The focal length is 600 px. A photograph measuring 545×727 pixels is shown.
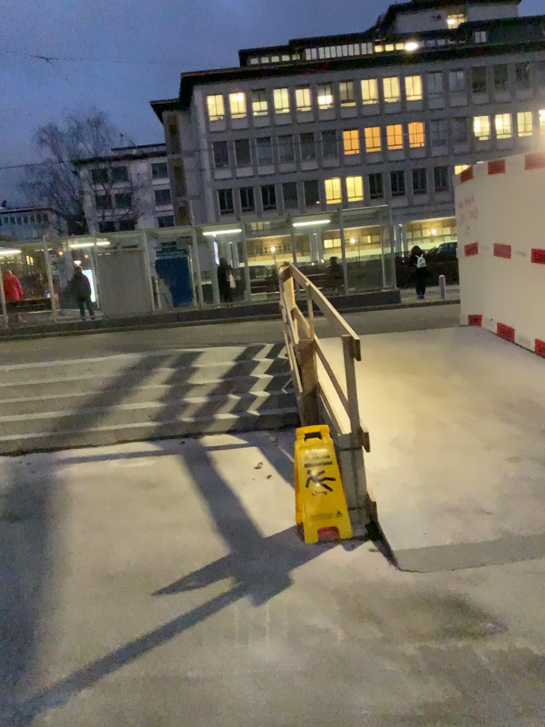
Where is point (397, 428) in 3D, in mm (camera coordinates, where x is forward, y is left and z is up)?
(4820, -1011, -587)

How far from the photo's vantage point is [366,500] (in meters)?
3.42

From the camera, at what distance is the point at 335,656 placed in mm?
2355

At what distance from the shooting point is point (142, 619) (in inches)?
108

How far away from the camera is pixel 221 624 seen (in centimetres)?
264

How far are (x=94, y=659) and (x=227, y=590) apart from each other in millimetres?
704

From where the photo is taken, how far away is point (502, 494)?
11.7 ft

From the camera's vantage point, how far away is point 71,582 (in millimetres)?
3162

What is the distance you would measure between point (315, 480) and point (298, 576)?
62cm

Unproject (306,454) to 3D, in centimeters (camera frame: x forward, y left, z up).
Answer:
(356, -21, -59)

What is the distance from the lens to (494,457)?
4.09m

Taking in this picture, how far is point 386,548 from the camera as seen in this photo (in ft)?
10.4

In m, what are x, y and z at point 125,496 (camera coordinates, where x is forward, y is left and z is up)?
(4.59, 1.12, -1.08)

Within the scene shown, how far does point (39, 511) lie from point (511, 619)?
3.30 meters

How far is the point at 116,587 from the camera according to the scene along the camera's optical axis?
3057 mm

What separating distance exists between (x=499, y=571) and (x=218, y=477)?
2.57 m
